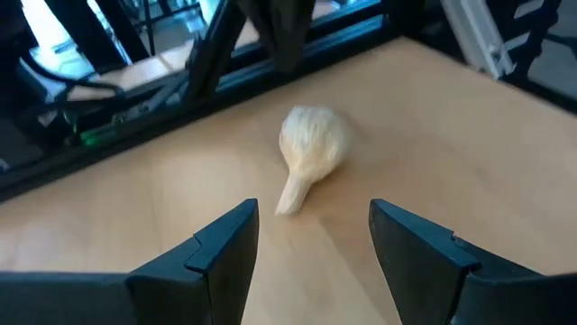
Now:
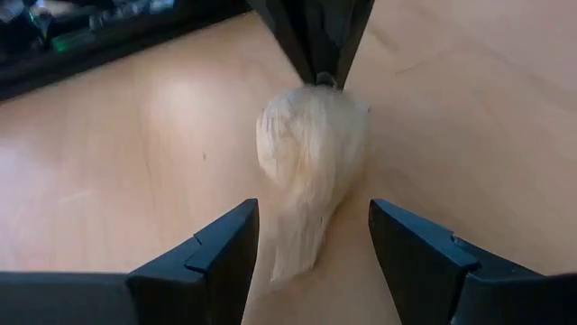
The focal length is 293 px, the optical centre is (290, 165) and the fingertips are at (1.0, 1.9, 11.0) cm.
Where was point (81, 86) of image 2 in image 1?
[104, 171]
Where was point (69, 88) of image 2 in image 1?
[93, 173]
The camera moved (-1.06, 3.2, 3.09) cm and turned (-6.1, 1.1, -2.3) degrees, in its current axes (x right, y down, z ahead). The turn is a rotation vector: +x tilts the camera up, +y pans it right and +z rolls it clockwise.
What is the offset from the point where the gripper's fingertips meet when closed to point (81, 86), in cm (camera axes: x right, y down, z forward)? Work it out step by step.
In image 1: (104, 171)
Lens distortion: small
Without the rotation = (104, 171) rotated by (6.1, -1.1, 2.3) degrees = (96, 132)
Disparity in y = 132 - 86 = 46 px
Pixels from centre = 132 - 165 = -33 px
Depth = (focal length * move down - pixels from centre * move ahead) / disparity = (293 * 3.2 - (-33) * 3.09) / 46 = (937.6 - (-101.97)) / 46 = 1039.57 / 46 = 22.6 cm
Right of the camera ≈ -16.3 cm
Down from the camera ≈ -6.2 cm
Offset = (right, down, depth) - fingertips = (-16.3, -6.2, 22.6) - (1.0, 1.9, 11.0) = (-17.3, -8.1, 11.6) cm
Is that point where the fingertips would close? no
